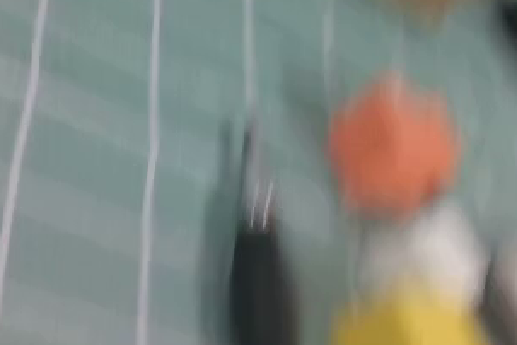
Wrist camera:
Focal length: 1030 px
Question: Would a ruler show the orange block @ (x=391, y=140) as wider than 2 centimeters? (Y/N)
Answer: Y.

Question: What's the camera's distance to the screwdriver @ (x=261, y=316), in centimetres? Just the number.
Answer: 33.1

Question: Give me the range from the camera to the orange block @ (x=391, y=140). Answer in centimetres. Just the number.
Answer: 40.2

